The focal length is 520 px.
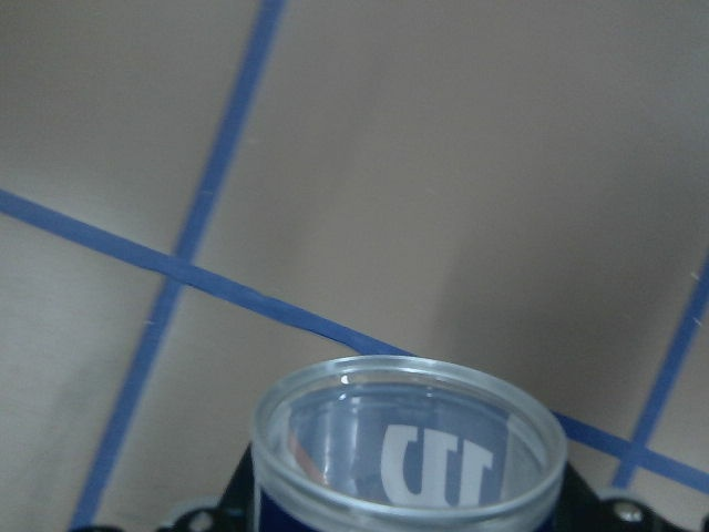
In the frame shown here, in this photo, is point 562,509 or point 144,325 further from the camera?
point 144,325

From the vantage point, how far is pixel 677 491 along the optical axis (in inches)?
10.46

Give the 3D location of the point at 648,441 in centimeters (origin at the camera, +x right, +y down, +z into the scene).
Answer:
(14.9, 9.0, 26.2)

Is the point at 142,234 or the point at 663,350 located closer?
the point at 142,234

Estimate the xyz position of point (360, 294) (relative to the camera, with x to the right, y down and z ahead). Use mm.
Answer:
(2, 13, 246)

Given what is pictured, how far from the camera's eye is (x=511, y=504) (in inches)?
4.45

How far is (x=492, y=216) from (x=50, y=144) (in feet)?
0.672

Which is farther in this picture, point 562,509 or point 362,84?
point 362,84

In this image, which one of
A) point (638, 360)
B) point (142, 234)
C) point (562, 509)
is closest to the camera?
point (562, 509)

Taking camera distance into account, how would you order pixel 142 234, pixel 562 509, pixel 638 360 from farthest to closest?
pixel 638 360, pixel 142 234, pixel 562 509

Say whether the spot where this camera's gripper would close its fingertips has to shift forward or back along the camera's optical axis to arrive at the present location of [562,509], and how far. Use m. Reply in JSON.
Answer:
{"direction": "back", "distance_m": 0.057}

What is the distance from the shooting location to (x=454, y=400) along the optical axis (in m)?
0.175

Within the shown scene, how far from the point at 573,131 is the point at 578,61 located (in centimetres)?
3.2

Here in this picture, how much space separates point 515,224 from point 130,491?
0.739ft

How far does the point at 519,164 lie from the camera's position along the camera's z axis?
9.64 inches

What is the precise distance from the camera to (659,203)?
0.825 ft

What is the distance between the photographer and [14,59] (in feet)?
0.740

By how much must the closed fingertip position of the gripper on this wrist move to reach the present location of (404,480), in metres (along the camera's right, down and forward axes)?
(0.004, 0.012, 0.008)

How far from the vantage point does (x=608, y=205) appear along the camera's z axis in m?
0.250

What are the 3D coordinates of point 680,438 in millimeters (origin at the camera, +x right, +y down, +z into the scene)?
(166, 88, 263)

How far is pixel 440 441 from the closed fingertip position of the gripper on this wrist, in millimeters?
20

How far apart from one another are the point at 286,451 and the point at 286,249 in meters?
0.104

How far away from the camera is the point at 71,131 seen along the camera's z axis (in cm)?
23.0

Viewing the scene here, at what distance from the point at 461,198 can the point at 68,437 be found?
0.217 m

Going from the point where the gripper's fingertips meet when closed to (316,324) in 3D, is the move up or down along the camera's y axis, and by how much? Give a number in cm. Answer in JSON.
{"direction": "up", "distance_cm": 3.0}

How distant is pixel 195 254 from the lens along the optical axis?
0.239 metres

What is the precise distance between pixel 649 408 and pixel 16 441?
0.310m
